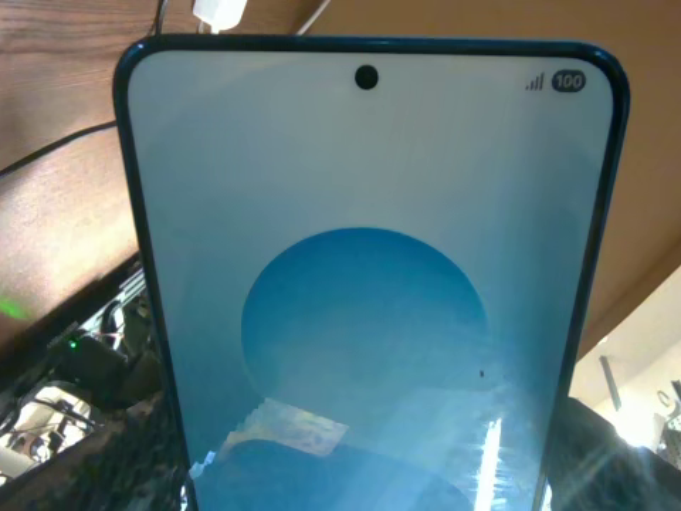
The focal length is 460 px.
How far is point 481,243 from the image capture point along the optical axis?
0.076 meters

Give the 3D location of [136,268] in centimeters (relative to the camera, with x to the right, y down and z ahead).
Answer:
(-27.5, 1.8, 64.8)

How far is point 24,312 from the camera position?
0.474m

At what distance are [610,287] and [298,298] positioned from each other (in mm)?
920

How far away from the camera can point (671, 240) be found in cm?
77.4

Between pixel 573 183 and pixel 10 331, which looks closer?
pixel 573 183

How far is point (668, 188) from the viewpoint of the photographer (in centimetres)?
73.9

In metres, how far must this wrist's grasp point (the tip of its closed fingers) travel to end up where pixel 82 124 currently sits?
0.399

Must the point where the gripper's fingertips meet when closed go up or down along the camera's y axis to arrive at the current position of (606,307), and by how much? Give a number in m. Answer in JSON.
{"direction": "down", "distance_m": 0.067}

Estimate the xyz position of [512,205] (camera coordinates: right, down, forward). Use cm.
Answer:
(2.8, -0.8, 7.3)

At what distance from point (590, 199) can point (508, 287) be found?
0.78 inches

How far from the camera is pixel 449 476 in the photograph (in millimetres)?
95

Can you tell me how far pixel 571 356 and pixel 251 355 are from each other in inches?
2.33

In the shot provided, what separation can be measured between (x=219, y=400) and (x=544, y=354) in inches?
2.47

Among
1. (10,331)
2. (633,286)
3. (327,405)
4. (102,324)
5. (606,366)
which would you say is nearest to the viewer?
(327,405)

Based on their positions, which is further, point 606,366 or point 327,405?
point 606,366

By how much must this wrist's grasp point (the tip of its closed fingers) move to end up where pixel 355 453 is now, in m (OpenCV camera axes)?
(-0.004, 0.007, 0.000)

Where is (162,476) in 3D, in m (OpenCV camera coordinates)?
(-0.032, 0.040, 0.085)

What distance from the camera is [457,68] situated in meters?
0.067

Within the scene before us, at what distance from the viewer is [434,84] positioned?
0.222 ft

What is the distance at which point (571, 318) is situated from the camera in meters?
0.079

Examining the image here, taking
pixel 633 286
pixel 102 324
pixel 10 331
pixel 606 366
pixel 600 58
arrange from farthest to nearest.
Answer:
1. pixel 606 366
2. pixel 633 286
3. pixel 102 324
4. pixel 10 331
5. pixel 600 58

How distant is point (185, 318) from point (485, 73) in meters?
0.066

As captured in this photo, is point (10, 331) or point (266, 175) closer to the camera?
point (266, 175)

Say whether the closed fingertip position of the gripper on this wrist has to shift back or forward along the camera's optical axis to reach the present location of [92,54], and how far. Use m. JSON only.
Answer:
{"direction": "forward", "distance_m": 0.269}

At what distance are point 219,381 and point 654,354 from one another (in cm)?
320.5

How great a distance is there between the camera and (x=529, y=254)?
0.249ft
